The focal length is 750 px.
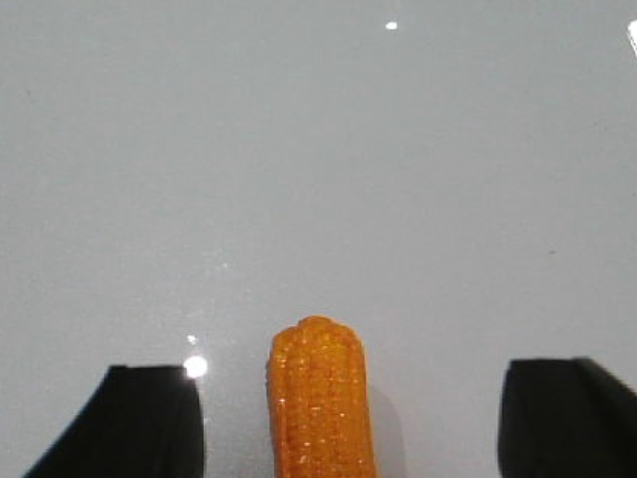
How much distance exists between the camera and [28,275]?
439mm

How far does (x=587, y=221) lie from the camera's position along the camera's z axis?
0.414 metres

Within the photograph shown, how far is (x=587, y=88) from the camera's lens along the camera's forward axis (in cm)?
47.6

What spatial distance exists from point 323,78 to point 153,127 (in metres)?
0.119

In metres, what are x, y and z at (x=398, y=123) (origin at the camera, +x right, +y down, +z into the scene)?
(0.051, -0.074, 0.478)

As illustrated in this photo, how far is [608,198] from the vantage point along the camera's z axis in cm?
42.2

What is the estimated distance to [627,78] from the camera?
0.477 meters

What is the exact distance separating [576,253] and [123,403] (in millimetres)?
342

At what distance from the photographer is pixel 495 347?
1.232 feet

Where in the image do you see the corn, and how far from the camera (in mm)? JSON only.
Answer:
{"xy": [326, 463], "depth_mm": 309}

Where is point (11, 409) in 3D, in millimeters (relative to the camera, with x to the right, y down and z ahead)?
(-154, 85, 386)

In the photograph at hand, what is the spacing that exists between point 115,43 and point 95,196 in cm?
15.2

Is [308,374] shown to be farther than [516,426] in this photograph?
Yes

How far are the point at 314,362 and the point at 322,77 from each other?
24.3 cm

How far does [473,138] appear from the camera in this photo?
0.462 meters

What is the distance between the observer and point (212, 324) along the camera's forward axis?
1.327ft

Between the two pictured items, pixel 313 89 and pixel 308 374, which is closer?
pixel 308 374

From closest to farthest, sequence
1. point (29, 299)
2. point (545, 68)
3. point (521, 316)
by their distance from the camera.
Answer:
point (521, 316)
point (29, 299)
point (545, 68)
